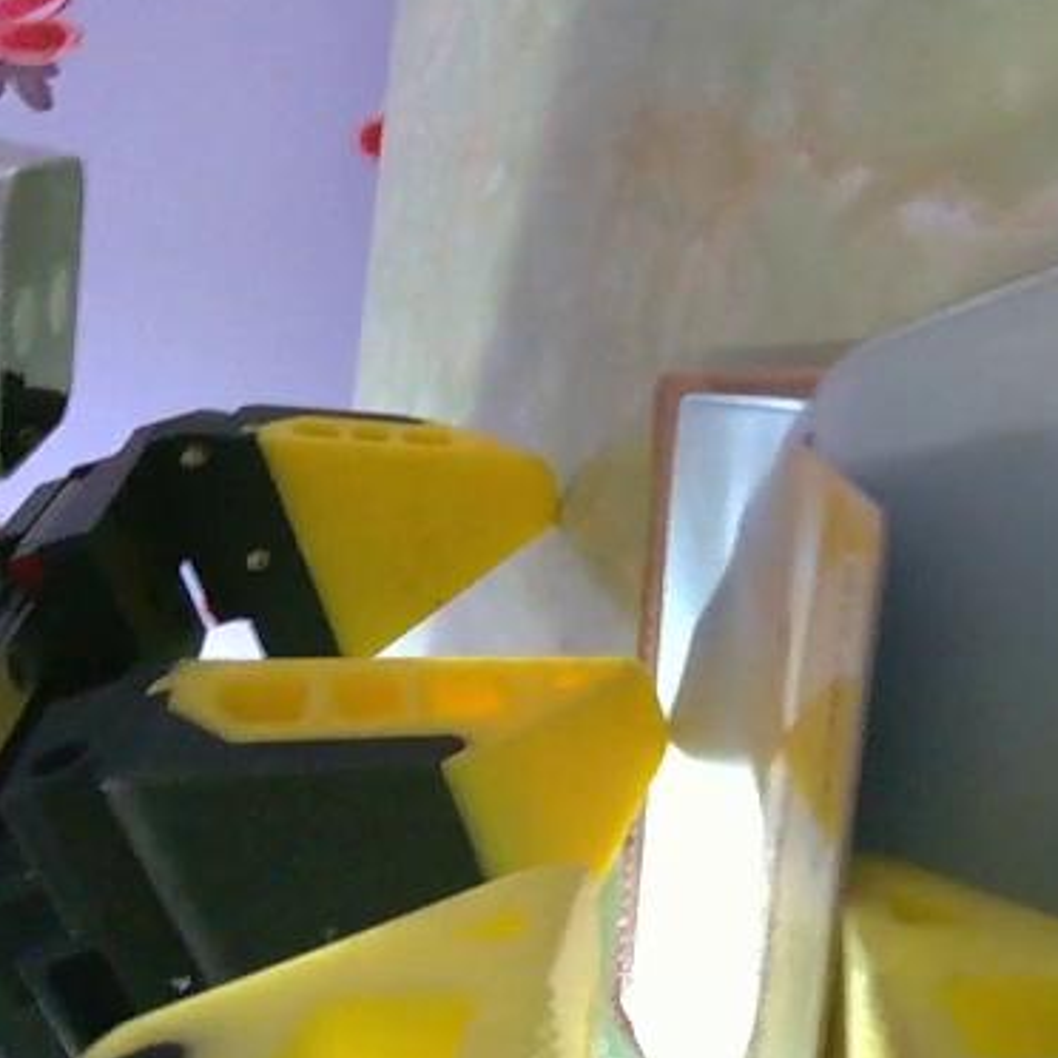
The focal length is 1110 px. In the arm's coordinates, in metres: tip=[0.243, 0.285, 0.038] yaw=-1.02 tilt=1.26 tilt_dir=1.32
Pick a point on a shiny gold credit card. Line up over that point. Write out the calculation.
Shiny gold credit card: pixel (817, 647)
Spot straight below the gripper: (755, 908)
Error right in the image ≈ 0.008 m
Error up in the image ≈ 0.021 m
Image right, in the arm's axes = (cos(yaw), sin(yaw)) = (cos(-1.02), sin(-1.02)) = (0.523, -0.852)
Image up, in the arm's axes = (-sin(yaw), cos(yaw)) = (0.852, 0.523)
Move = error right × image right + error up × image up = 0.008 × (0.523, -0.852) + 0.021 × (0.852, 0.523) = (0.022, 0.004) m
New position = tip + move = (0.243, 0.285) + (0.022, 0.004) = (0.265, 0.289) m
Distance to move = √(0.022² + 0.004²) = 0.022 m
Lined up before the move (within 0.02 m)? 0.022 ≥ 0.02, so no
